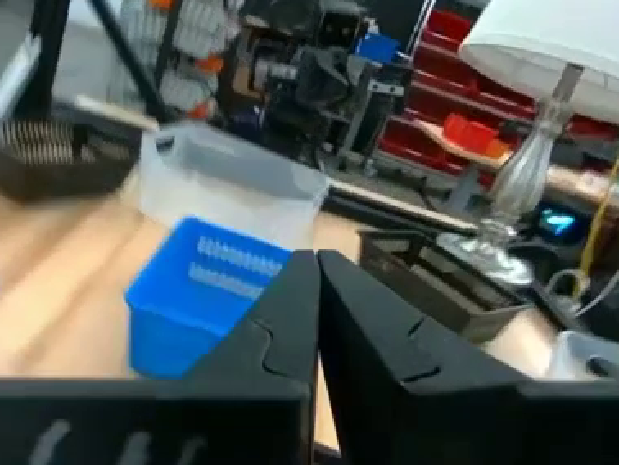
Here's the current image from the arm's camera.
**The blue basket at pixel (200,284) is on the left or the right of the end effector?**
left

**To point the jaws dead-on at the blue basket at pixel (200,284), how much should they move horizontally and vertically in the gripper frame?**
left: 6.5 cm, down: 19.0 cm

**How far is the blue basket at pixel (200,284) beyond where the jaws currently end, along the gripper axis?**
around 30.1 cm

